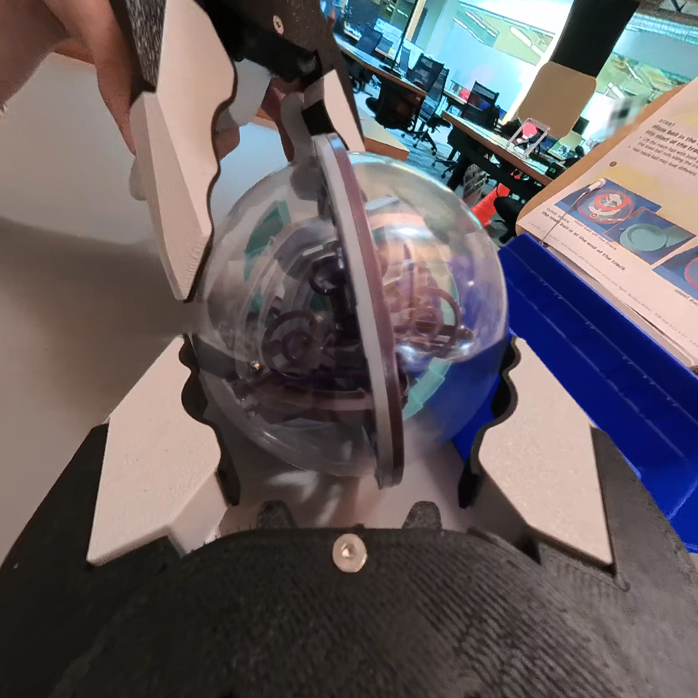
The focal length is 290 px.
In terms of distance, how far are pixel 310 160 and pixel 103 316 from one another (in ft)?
0.596

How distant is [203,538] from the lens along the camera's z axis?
6.5 centimetres

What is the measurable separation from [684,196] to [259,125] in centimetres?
63.0

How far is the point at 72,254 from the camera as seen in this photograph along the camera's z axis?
8.64 inches

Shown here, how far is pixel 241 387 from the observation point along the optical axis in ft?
0.343

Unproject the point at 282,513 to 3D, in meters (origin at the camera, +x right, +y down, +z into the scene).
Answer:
(-0.013, 0.033, 0.058)

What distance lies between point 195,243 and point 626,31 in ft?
26.662

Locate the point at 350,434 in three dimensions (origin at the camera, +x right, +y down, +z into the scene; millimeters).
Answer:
(1, 29, 101)

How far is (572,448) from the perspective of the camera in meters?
0.072

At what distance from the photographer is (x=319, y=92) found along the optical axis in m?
0.156

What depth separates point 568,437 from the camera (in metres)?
0.075

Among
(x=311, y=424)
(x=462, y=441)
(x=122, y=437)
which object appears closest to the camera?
(x=122, y=437)

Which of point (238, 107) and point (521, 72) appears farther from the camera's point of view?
point (521, 72)

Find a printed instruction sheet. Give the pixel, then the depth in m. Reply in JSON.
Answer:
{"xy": [623, 226], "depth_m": 0.322}

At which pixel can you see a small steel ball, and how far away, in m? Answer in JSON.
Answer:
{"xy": [256, 365], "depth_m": 0.101}

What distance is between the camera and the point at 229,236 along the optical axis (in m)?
0.109

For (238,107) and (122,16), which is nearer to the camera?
(122,16)

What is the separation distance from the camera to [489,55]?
4.883 metres

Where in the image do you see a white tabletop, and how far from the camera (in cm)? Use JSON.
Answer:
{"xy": [75, 302], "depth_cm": 19.7}

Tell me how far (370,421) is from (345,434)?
0.014m
